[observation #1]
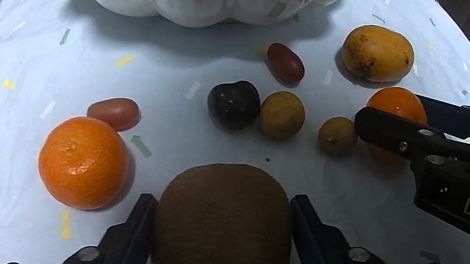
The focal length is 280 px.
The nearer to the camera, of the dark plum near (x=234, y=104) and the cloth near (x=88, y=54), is the dark plum.
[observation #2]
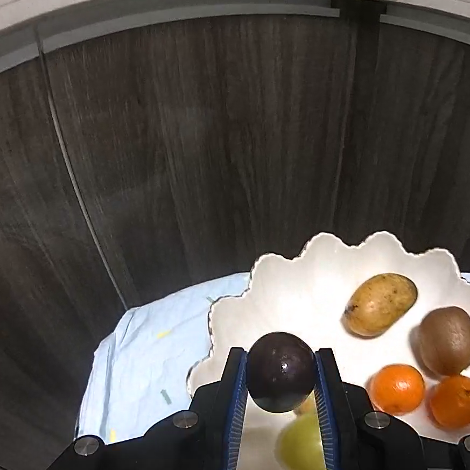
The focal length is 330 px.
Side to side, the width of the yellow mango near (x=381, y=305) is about 5 centimetres.
